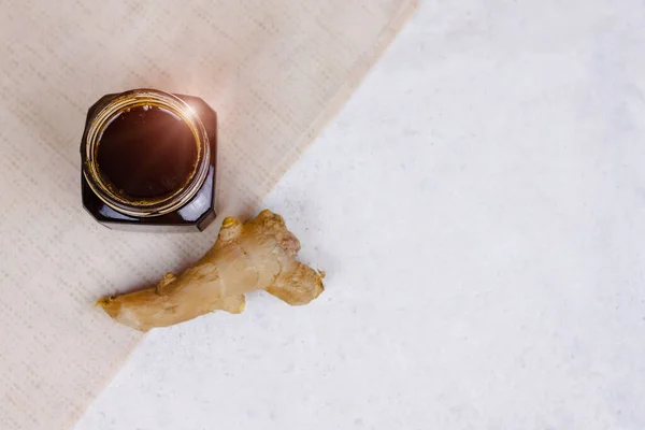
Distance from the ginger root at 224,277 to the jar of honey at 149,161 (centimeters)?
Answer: 8.1
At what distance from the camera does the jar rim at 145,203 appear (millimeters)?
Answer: 525
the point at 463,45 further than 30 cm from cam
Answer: Yes
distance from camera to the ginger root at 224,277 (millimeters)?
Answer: 578
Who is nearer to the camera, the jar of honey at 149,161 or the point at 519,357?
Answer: jar of honey at 149,161
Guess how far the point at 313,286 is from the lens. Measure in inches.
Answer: 23.5
